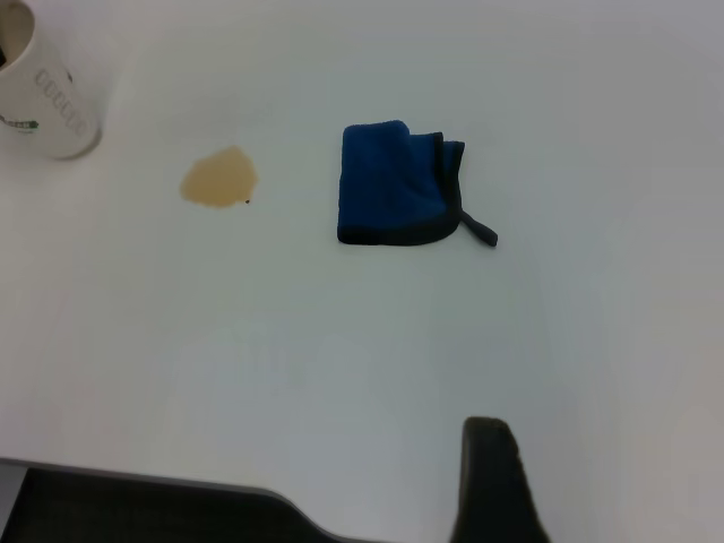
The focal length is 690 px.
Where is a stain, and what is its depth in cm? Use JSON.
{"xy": [220, 178], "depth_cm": 61.5}
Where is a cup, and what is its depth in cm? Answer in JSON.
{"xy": [51, 108], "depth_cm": 57.5}
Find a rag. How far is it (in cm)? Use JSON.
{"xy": [390, 181], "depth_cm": 59.3}
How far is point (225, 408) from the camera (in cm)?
49.7
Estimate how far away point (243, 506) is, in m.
0.465
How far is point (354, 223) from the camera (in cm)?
57.0
